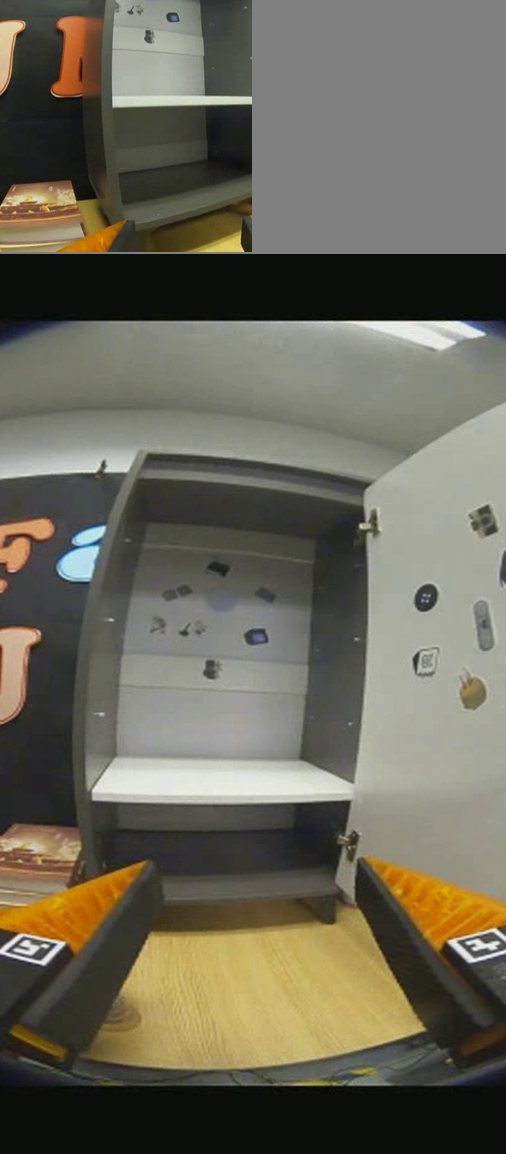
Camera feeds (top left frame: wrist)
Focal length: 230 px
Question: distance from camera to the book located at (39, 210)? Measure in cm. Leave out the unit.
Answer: 41.7

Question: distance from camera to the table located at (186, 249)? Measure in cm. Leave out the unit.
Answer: 42.6

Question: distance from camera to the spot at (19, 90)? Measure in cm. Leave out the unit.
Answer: 70.6

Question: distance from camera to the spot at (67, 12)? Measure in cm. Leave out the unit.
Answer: 73.5

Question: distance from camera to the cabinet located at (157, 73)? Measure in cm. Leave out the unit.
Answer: 65.5

